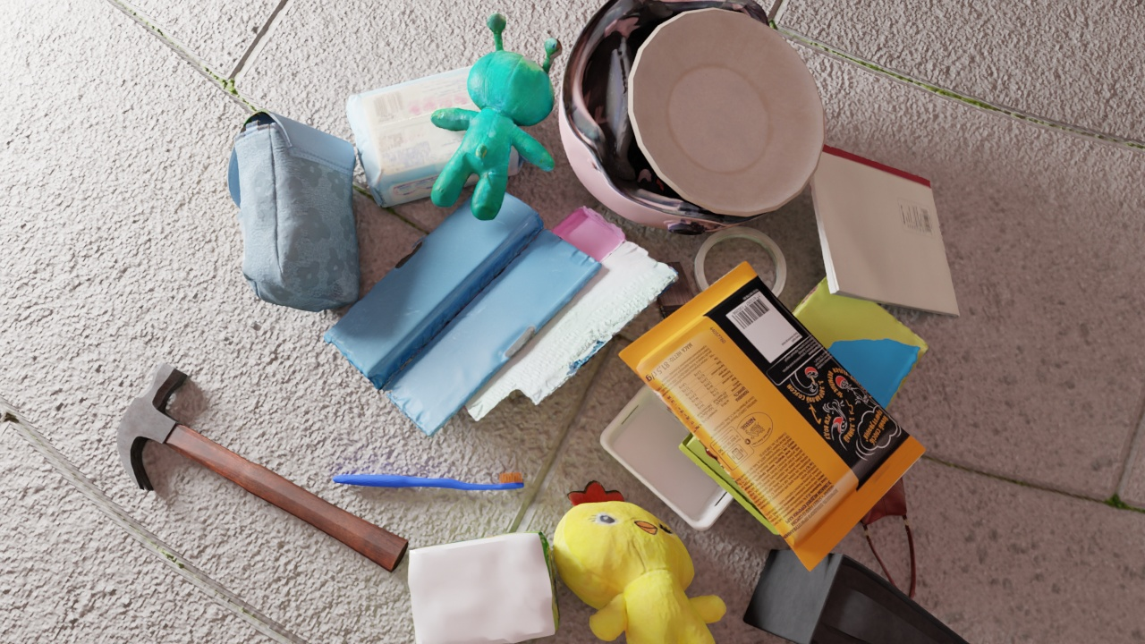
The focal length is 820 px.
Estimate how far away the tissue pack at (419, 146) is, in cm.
84.8
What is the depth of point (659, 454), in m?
0.749
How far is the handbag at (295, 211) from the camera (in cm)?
80.5
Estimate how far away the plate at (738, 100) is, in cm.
72.3
